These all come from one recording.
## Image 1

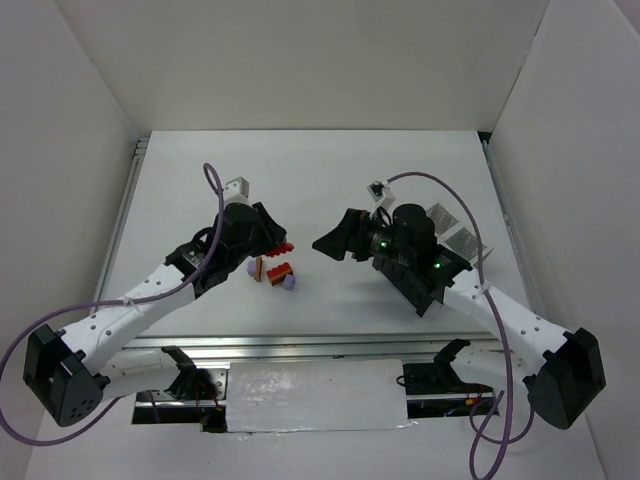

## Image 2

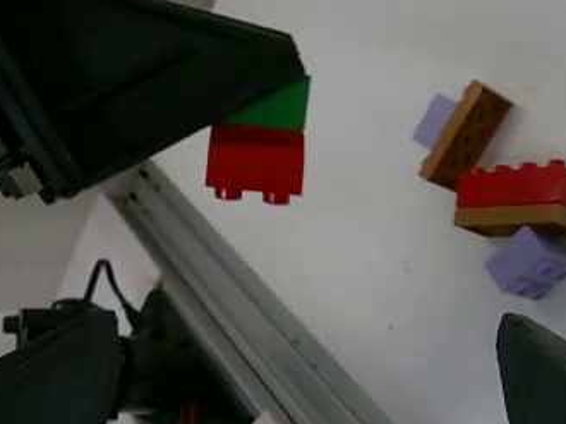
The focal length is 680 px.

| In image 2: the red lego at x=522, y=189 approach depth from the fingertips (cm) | 16.2 |
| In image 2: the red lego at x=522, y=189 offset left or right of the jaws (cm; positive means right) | 10.2 |
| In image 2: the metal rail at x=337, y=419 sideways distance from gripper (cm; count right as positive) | 0.8 |
